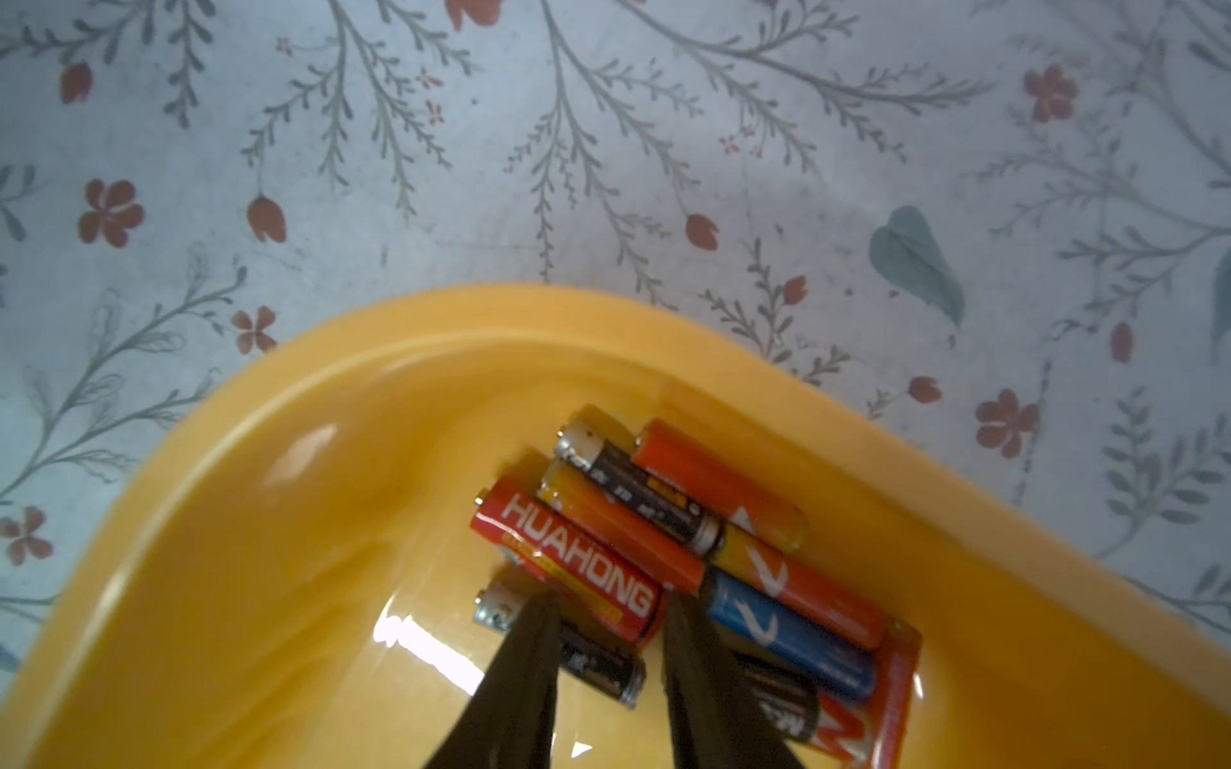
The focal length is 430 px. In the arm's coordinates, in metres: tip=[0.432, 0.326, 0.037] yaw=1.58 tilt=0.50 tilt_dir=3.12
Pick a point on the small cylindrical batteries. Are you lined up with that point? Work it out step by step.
Small cylindrical batteries: pixel (670, 557)
Going straight down, the gripper lands at: (612, 620)
Error right in the picture ≈ 0.013 m
Error up in the picture ≈ 0.013 m
Picture right, in the arm's axes = (cos(yaw), sin(yaw)) = (cos(1.58), sin(1.58)) = (-0.009, 1.000)
Picture up, in the arm's axes = (-sin(yaw), cos(yaw)) = (-1.000, -0.009)
Move = error right × picture right + error up × picture up = 0.013 × (-0.009, 1.000) + 0.013 × (-1.000, -0.009) = (-0.013, 0.013) m
Goal = tip + move = (0.432, 0.326) + (-0.013, 0.013) = (0.419, 0.339) m
Distance to move = √((-0.013)² + 0.013²) = 0.018 m
Lined up (within 0.02 m)? 0.018 < 0.02, so yes
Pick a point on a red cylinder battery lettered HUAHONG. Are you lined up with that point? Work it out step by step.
Red cylinder battery lettered HUAHONG: pixel (572, 562)
Going straight down, the gripper lands at: (612, 620)
Error right in the picture ≈ -0.009 m
Error up in the picture ≈ 0.012 m
Picture right, in the arm's axes = (cos(yaw), sin(yaw)) = (cos(1.58), sin(1.58)) = (-0.009, 1.000)
Picture up, in the arm's axes = (-sin(yaw), cos(yaw)) = (-1.000, -0.009)
Move = error right × picture right + error up × picture up = -0.009 × (-0.009, 1.000) + 0.012 × (-1.000, -0.009) = (-0.012, -0.009) m
Goal = tip + move = (0.432, 0.326) + (-0.012, -0.009) = (0.420, 0.317) m
Distance to move = √((-0.012)² + (-0.009)²) = 0.015 m
Lined up (within 0.02 m)? 0.015 < 0.02, so yes
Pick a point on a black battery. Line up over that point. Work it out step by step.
Black battery: pixel (594, 661)
Going straight down, the gripper lands at: (612, 620)
Error right in the picture ≈ -0.004 m
Error up in the picture ≈ -0.010 m
Picture right, in the arm's axes = (cos(yaw), sin(yaw)) = (cos(1.58), sin(1.58)) = (-0.009, 1.000)
Picture up, in the arm's axes = (-sin(yaw), cos(yaw)) = (-1.000, -0.009)
Move = error right × picture right + error up × picture up = -0.004 × (-0.009, 1.000) + (-0.010) × (-1.000, -0.009) = (0.010, -0.004) m
Goal = tip + move = (0.432, 0.326) + (0.010, -0.004) = (0.442, 0.322) m
Distance to move = √(0.010² + (-0.004)²) = 0.011 m
Lined up to begin with (within 0.02 m)? 0.011 < 0.02, so yes
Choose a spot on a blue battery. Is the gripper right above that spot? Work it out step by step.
Blue battery: pixel (787, 632)
Going straight down, the gripper lands at: (612, 620)
Error right in the picture ≈ 0.039 m
Error up in the picture ≈ -0.003 m
Picture right, in the arm's axes = (cos(yaw), sin(yaw)) = (cos(1.58), sin(1.58)) = (-0.009, 1.000)
Picture up, in the arm's axes = (-sin(yaw), cos(yaw)) = (-1.000, -0.009)
Move = error right × picture right + error up × picture up = 0.039 × (-0.009, 1.000) + (-0.003) × (-1.000, -0.009) = (0.003, 0.039) m
Goal = tip + move = (0.432, 0.326) + (0.003, 0.039) = (0.435, 0.365) m
Distance to move = √(0.003² + 0.039²) = 0.039 m
Lined up (within 0.02 m)? 0.039 ≥ 0.02, so no
